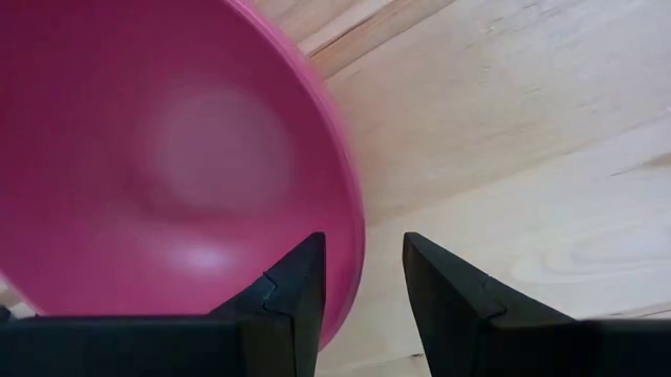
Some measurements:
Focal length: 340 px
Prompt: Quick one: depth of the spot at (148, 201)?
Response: approx. 19 centimetres

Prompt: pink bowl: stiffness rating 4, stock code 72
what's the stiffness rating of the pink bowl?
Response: the pink bowl's stiffness rating is 4.

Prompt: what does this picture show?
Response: a robot gripper's black fingers are at the rim of a shiny pink bowl on a light wooden surface.

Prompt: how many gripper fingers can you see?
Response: there are two gripper fingers.

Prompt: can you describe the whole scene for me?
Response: a glossy pink bowl fills much of the left side, sitting on a pale wooden surface with visible grain. two black gripper fingers reach in from the bottom, one on each side of the bowl's rim. the wood on the right is clear of other objects.

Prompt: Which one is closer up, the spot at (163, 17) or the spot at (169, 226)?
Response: the spot at (163, 17)

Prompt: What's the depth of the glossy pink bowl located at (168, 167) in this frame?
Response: approx. 18 centimetres

